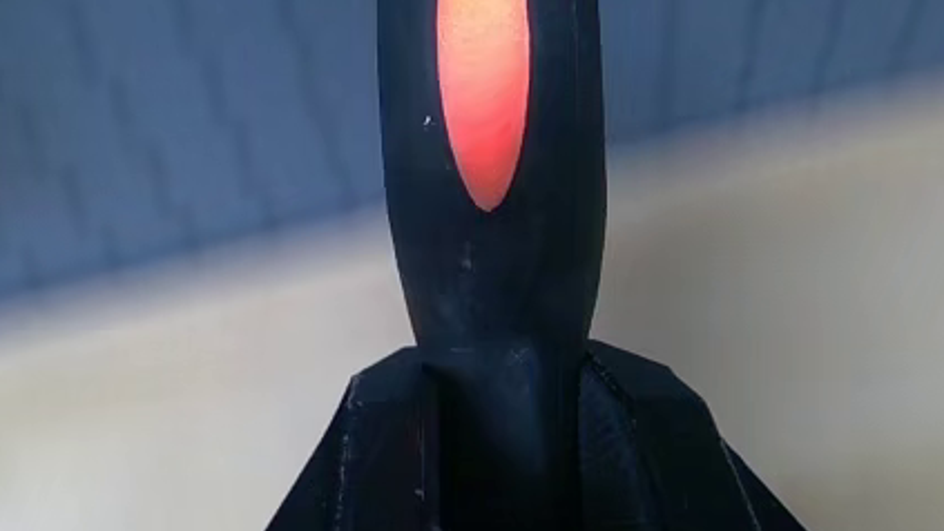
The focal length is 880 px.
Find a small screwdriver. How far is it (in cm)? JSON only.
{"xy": [487, 94], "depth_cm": 8.8}
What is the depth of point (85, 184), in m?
0.27
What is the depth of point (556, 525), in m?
0.09
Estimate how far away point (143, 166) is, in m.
0.27
